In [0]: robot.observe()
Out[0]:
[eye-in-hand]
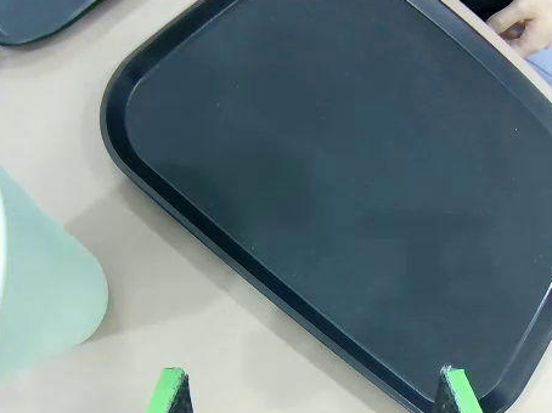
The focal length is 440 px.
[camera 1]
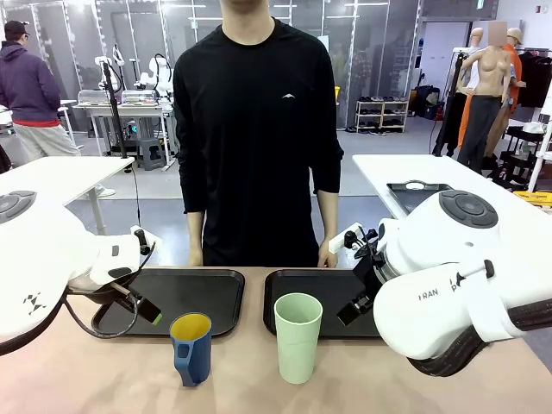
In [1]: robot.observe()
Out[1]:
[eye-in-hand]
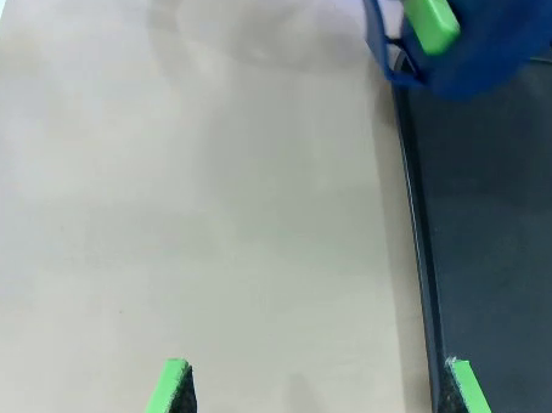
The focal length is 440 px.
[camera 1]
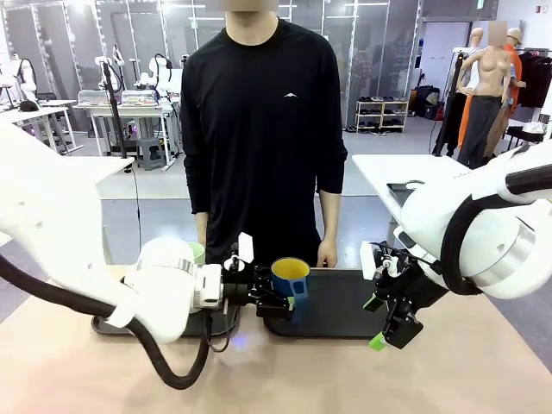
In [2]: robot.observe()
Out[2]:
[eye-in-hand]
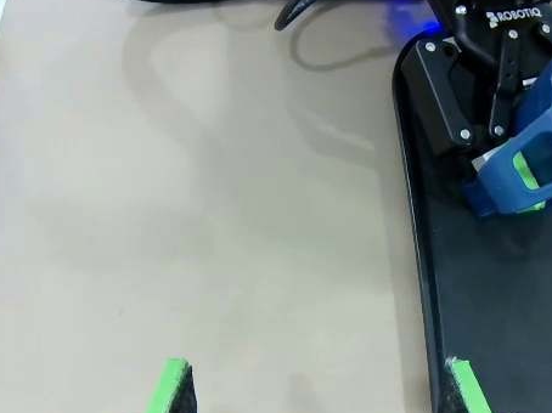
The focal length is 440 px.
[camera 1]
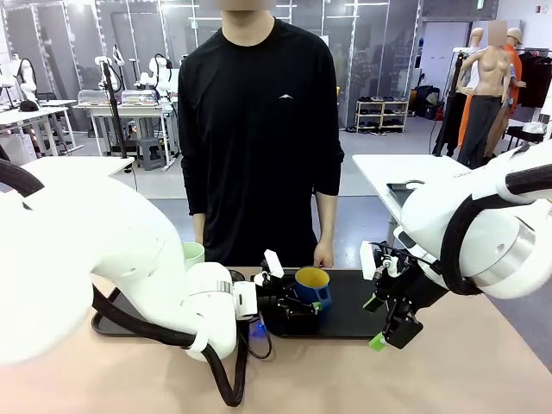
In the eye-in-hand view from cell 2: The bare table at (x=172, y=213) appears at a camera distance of 26.1 centimeters.
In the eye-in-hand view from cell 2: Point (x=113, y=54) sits 28.6 centimeters from the camera.
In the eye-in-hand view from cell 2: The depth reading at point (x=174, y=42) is 28.9 centimeters.
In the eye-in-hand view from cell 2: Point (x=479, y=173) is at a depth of 21.0 centimeters.
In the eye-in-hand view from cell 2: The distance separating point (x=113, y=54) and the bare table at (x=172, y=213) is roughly 12.6 centimeters.
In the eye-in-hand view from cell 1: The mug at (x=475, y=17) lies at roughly 13.4 centimeters from the camera.
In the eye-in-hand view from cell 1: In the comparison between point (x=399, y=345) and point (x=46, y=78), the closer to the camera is point (x=399, y=345).
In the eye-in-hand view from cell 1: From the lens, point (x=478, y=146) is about 27.3 centimeters away.
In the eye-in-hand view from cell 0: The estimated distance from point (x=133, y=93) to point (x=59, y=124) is 5.5 centimeters.
